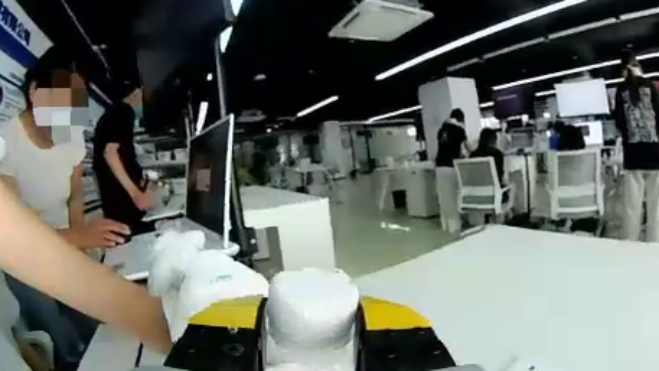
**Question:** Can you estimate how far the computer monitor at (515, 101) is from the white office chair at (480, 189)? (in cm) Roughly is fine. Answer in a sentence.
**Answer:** The direct distance between the white office chair at (480, 189) and the computer monitor at (515, 101) works out to 121 cm.

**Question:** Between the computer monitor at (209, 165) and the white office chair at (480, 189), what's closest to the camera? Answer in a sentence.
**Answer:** When the computer monitor at (209, 165) and the white office chair at (480, 189) are compared by distance to the camera, the closer is the computer monitor.

